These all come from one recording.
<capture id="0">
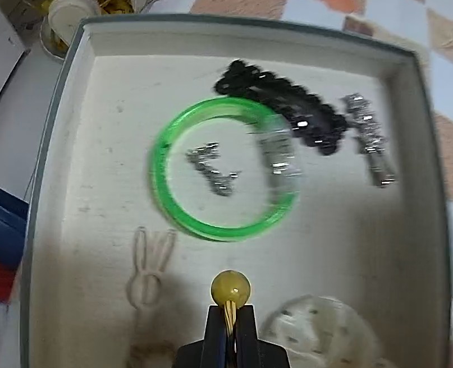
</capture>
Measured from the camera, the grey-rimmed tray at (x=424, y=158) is 7.0 inches away.
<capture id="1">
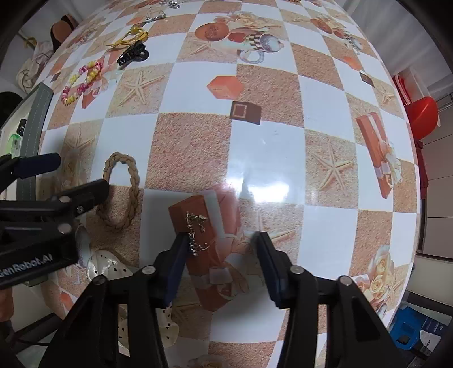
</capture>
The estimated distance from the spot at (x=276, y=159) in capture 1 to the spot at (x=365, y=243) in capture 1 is 4.9 inches.
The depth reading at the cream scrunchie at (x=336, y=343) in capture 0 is 5.7 inches.
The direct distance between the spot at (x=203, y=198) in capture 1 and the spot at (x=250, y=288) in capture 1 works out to 3.2 inches.
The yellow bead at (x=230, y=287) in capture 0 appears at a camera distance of 4.7 inches.
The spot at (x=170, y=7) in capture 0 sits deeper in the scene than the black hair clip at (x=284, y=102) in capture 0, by 1.4 inches.
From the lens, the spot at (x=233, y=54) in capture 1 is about 5.5 inches away.
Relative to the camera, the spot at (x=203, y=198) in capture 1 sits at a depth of 5.0 inches.
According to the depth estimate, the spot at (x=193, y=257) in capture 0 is 6.7 inches from the camera.
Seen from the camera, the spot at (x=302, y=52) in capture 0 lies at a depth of 8.0 inches.
